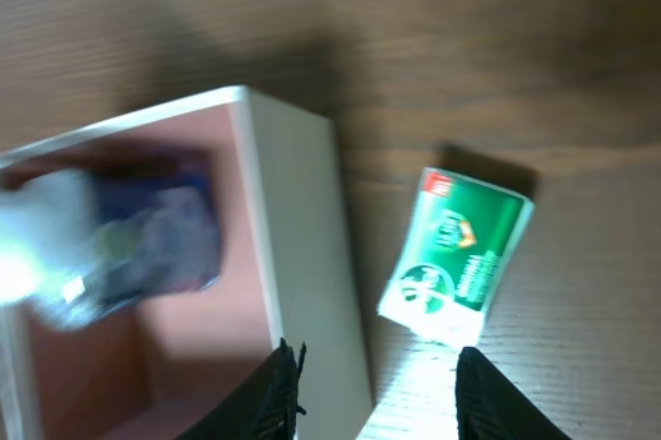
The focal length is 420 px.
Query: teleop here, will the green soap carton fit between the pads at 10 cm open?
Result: Yes.
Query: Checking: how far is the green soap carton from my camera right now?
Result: 20.5 cm.
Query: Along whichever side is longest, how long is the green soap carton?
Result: 8.4 cm.
